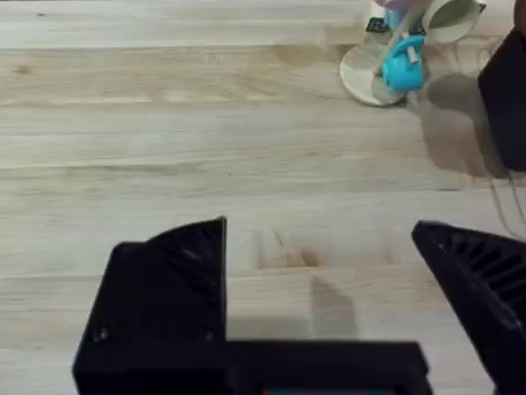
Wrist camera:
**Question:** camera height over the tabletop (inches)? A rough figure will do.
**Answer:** 19 inches

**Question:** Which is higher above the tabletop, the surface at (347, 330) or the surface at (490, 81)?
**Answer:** The surface at (490, 81)

